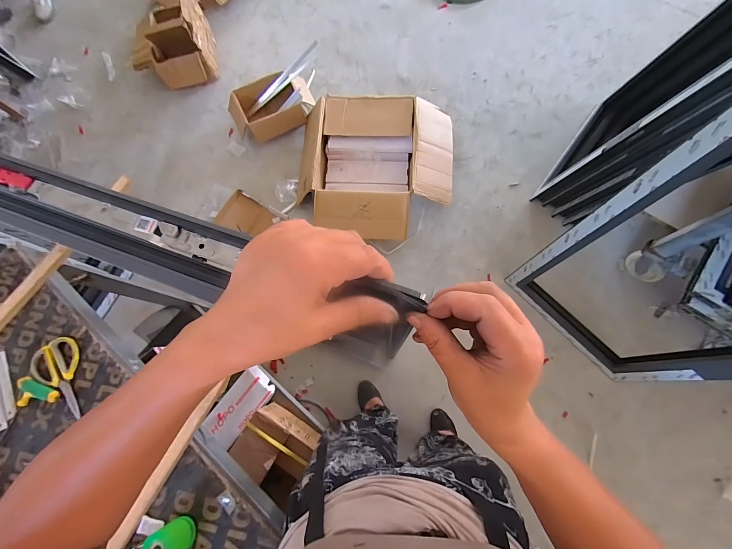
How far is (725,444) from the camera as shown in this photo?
122.3cm

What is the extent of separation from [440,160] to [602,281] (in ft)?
2.921

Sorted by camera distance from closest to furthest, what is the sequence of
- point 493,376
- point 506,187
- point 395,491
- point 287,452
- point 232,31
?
point 493,376
point 395,491
point 287,452
point 506,187
point 232,31

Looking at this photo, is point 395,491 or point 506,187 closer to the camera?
point 395,491

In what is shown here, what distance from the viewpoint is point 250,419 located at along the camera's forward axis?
111.3 cm

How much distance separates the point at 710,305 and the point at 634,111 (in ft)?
3.496

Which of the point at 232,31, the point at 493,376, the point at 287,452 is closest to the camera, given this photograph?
the point at 493,376

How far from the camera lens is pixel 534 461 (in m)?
0.246

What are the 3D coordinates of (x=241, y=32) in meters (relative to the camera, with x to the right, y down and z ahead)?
(-0.781, -1.526, 1.975)

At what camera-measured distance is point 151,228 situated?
27.1 cm

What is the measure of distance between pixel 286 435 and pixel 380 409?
0.380m

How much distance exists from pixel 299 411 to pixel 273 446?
6.42 inches

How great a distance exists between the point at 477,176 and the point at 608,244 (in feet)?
2.176

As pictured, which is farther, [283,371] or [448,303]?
[283,371]

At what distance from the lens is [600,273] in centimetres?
132.8

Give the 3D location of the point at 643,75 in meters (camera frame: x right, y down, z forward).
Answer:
(1.305, -0.935, 1.475)

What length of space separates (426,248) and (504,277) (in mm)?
376

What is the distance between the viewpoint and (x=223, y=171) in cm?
173.1

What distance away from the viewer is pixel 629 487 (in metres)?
1.233

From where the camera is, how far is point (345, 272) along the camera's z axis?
0.671ft

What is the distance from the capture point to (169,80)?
6.065 ft

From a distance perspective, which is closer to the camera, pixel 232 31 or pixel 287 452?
pixel 287 452

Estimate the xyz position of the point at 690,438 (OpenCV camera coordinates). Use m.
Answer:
(1.262, 0.636, 1.219)
